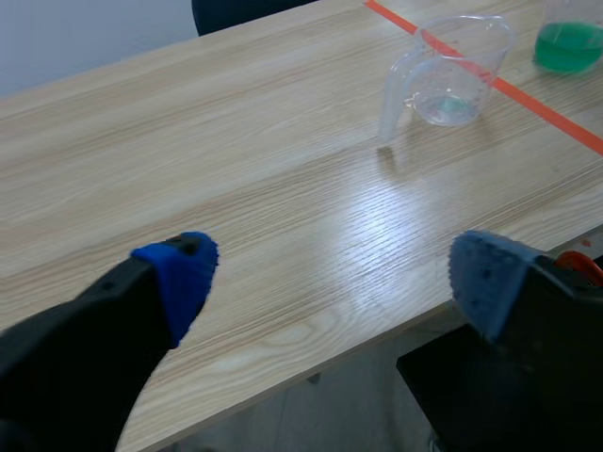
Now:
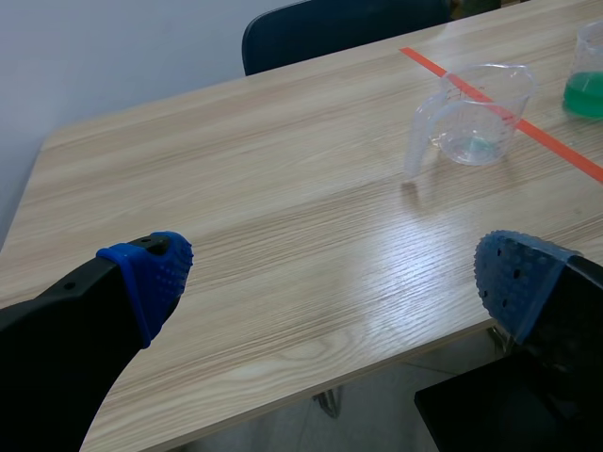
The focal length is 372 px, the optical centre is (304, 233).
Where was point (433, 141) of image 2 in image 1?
[407, 102]
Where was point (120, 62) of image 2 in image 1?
[51, 22]
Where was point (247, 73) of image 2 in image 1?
[200, 33]
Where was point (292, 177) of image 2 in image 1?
[260, 147]
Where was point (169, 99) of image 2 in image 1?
[114, 65]
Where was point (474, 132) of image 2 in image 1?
[448, 90]
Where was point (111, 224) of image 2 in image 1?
[62, 211]
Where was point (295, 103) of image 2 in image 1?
[256, 65]
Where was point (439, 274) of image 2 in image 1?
[423, 243]
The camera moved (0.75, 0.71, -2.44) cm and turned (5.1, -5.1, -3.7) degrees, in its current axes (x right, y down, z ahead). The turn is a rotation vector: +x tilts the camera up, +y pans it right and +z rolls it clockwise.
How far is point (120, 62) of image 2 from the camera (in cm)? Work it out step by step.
Same point in image 1: (51, 22)
Lens distortion: small
With the camera's turn undone = (51, 22) rotated by (-5.1, 5.1, 3.7) degrees = (118, 60)
Shift in x = 118 - 120 = -2 px, too small to triangulate
Depth by eye: about 72.6 cm
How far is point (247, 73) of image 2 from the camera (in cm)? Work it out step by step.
Same point in image 1: (200, 33)
Lens distortion: small
With the camera's turn undone = (200, 33) rotated by (-5.1, 5.1, 3.7) degrees = (250, 72)
Shift in x = 250 - 247 = 3 px, too small to triangulate
Depth by eye: about 70.0 cm
